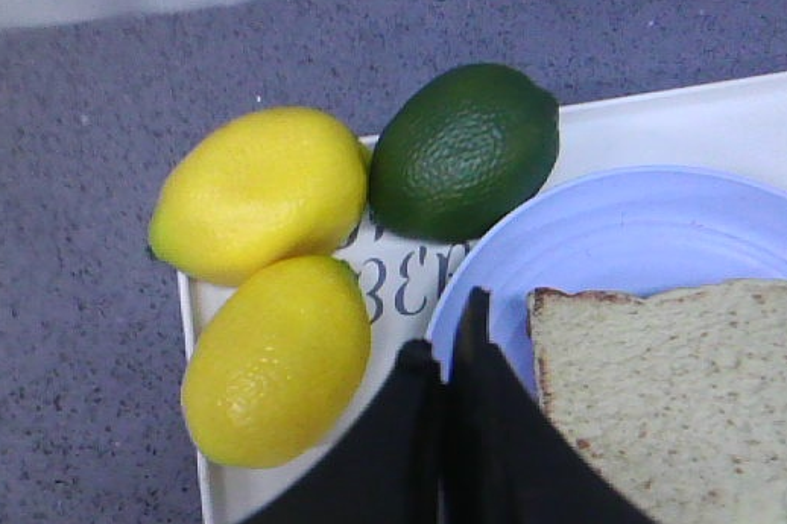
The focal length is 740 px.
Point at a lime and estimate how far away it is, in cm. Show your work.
Position in the image: (465, 146)
Endpoints: (388, 230), (535, 83)
Apparent span = √((535 − 388)² + (230 − 83)²) = 208 px
Actual span ≈ 8.6 cm
Depth = focal length × actual span ÷ apparent span = 740 × 8.6 ÷ 208 = 30.6 cm
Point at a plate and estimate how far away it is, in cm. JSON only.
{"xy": [640, 231], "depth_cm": 33.3}
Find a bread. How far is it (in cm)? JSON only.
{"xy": [761, 427], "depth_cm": 24.6}
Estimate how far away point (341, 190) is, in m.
0.285
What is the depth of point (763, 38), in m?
0.416
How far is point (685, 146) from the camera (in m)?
0.368
